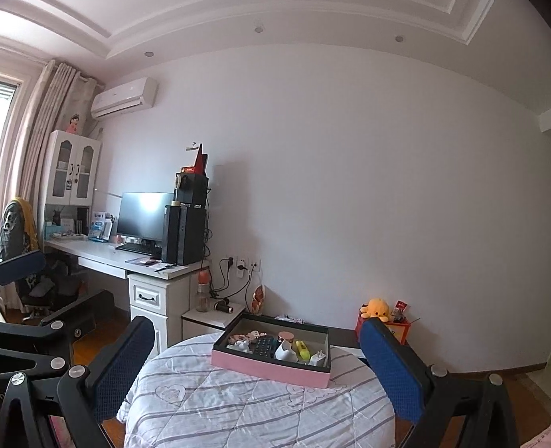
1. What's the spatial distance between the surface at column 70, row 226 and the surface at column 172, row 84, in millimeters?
1703 millimeters.
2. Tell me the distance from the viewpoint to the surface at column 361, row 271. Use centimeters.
153.4 centimeters.
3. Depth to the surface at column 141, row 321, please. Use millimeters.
92 millimeters.
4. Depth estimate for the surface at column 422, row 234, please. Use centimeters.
146.8 centimeters.
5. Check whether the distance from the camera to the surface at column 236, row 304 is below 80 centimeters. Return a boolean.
False
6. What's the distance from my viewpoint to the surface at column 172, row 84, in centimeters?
186.9 centimeters.
